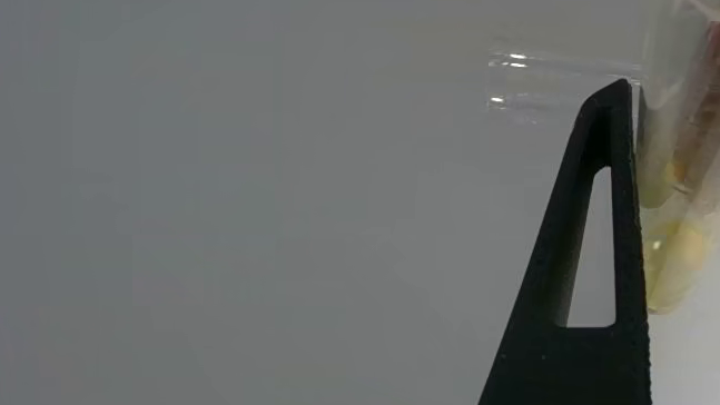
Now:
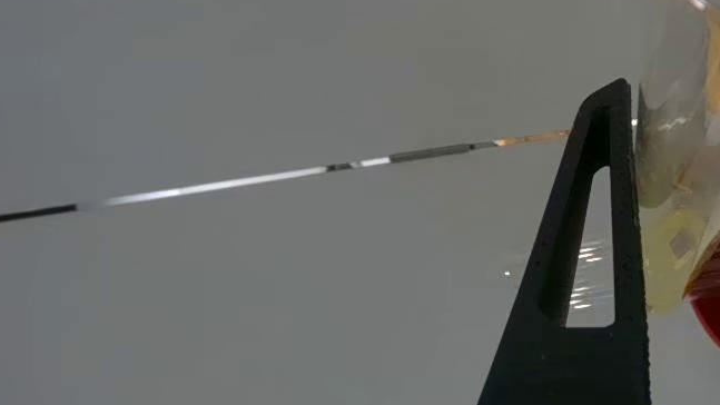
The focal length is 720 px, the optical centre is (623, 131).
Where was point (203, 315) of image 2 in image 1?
[106, 10]
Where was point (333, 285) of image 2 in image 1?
[265, 26]
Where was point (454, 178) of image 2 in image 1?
out of view
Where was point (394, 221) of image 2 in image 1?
out of view
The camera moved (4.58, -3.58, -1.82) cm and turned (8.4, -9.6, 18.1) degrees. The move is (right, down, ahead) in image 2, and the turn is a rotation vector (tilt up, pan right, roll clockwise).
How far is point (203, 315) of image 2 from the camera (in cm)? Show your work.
Match in image 1: (106, 10)
Lens distortion: small
Corrected for the turn = (106, 10) rotated by (-8.4, 9.6, -18.1) degrees = (274, 254)
Shift in x = 274 - 203 = 71 px
Pixels from centre = 274 - 623 = -349 px
Depth = (focal length * move right - pixels from centre * move ahead) / shift = (720 * 4.58 - (-349) * (-1.82)) / 71 = (3297.6 - 635.18) / 71 = 2662.42 / 71 = 37.5 cm
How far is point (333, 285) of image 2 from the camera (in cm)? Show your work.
Match in image 1: (265, 26)
Lens distortion: small
Corrected for the turn = (265, 26) rotated by (-8.4, 9.6, -18.1) degrees = (406, 225)
Shift in x = 406 - 333 = 73 px
Pixels from centre = 406 - 623 = -217 px
Depth = (focal length * move right - pixels from centre * move ahead) / shift = (720 * 4.58 - (-217) * (-1.82)) / 73 = (3297.6 - 394.94) / 73 = 2902.66 / 73 = 39.8 cm
